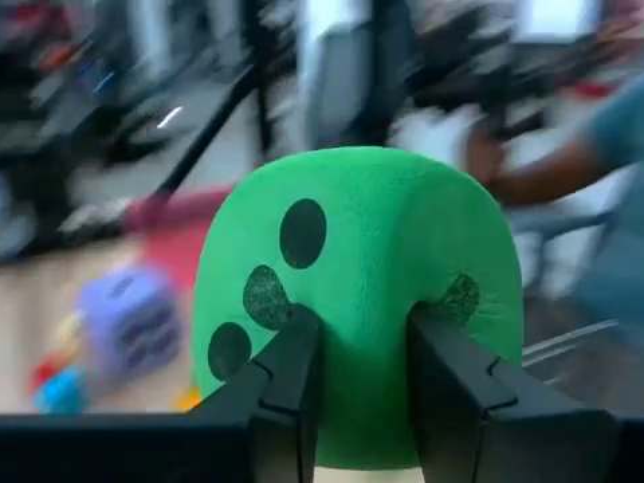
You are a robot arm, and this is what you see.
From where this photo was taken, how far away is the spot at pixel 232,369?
The camera is 112mm from the spot at pixel 232,369.
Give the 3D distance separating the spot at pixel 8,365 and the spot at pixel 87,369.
Around 86mm, point to point.
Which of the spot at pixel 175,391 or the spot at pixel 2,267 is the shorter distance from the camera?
The spot at pixel 175,391 is nearer the lens.
